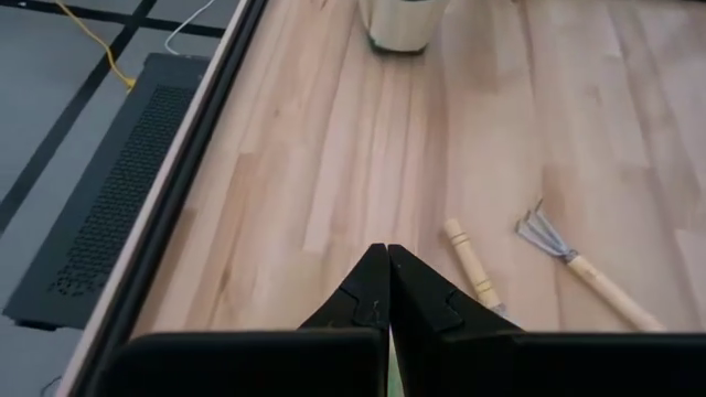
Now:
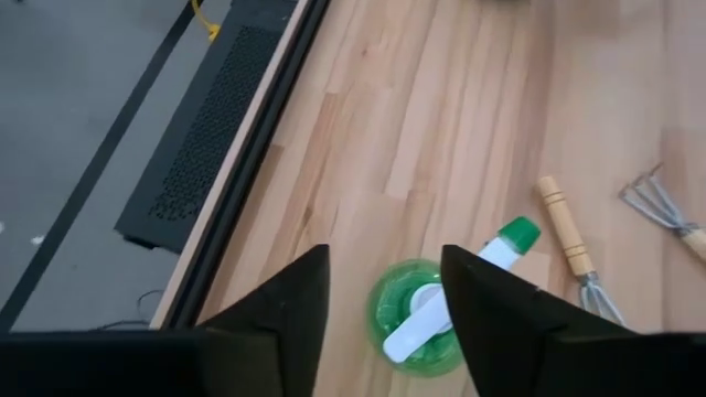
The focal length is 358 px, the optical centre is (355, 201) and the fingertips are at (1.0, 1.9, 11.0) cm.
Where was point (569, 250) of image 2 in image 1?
[478, 287]
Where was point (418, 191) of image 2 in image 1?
[335, 244]
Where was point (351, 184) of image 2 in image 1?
[268, 244]
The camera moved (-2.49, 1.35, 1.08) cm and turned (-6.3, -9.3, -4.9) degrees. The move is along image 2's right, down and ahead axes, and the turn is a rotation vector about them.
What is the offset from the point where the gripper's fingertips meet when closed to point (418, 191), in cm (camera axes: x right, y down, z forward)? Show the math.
In image 1: (335, 244)
Lens distortion: small
Without the rotation = (335, 244) rotated by (6.3, 9.3, 4.9) degrees = (391, 205)
Parallax in x = 391 - 418 = -27 px
Pixels from centre = 391 - 355 = 36 px
Depth = (focal length · move right - pixels from centre · move ahead) / parallax = (358 · (-2.49) - 36 · 1.08) / (-27) = (-891.42 - 38.88) / (-27) = -930.3 / (-27) = 34.5 cm
Right of the camera = (x - centre x) · depth / focal length = (418 - 355) · 34.5 / 358 = 6.1 cm
Down from the camera = (y - centre y) · depth / focal length = (191 - 201) · 34.5 / 358 = -1.0 cm
Offset = (right, down, depth) - fingertips = (6.1, -1.0, 34.5) - (1.0, 1.9, 11.0) = (5.1, -2.9, 23.5) cm
Between the fingers? no
